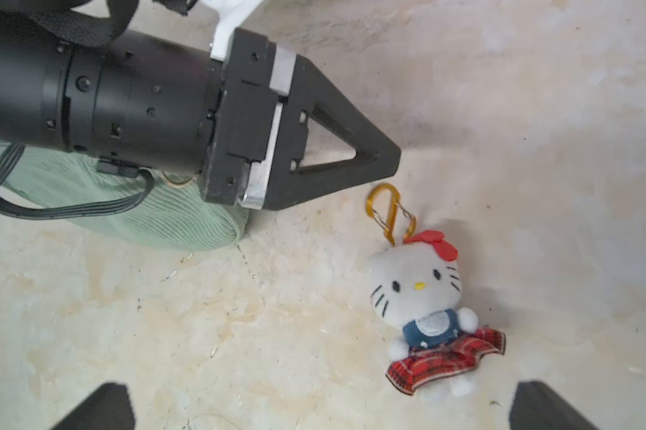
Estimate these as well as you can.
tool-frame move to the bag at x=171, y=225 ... 4.3 inches to the left, 3.3 inches down and 7.0 inches forward
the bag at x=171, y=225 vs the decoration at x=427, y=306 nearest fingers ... decoration
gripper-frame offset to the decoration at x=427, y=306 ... 2.2 inches to the right, 3.0 inches down and 3.8 inches forward
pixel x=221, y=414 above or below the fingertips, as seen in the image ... below
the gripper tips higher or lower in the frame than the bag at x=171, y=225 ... lower
